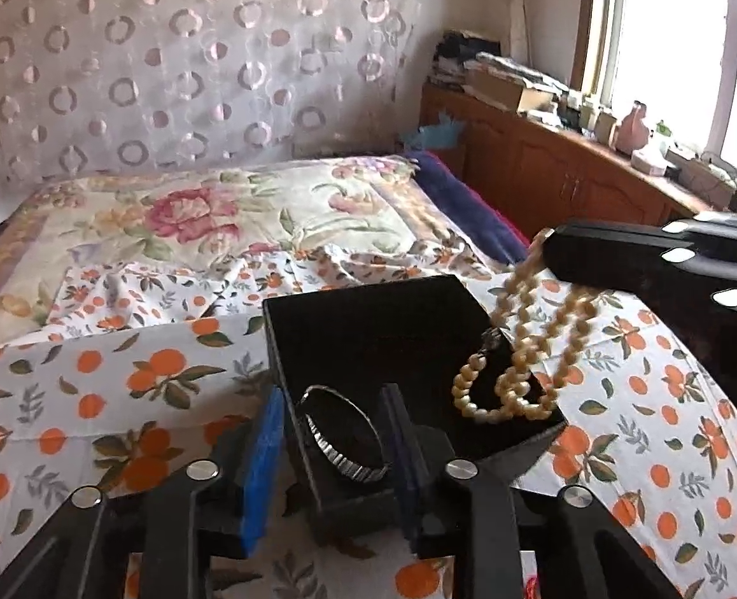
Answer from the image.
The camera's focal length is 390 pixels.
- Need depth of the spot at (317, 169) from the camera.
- ~1233 millimetres
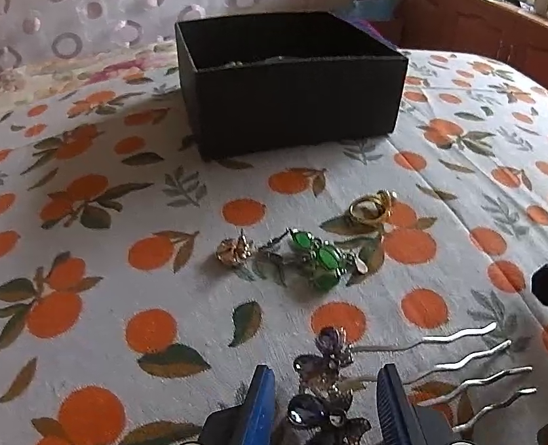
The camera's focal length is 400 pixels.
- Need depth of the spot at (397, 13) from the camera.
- ~1757 millimetres
